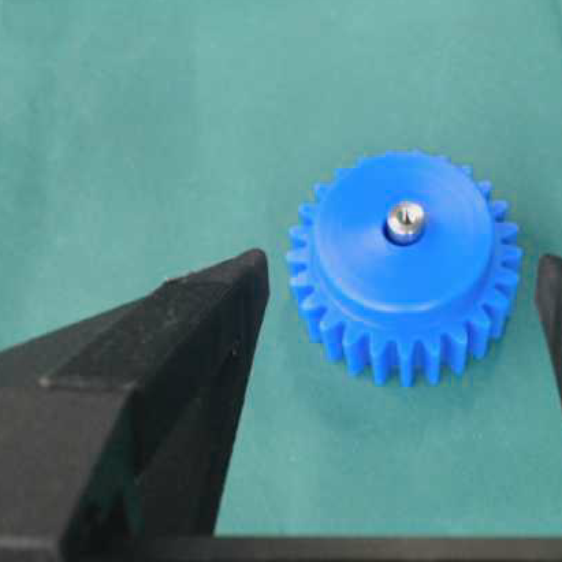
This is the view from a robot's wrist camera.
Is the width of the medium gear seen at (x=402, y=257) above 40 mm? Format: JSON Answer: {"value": true}
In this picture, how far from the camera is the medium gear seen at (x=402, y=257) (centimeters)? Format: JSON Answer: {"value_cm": 28}
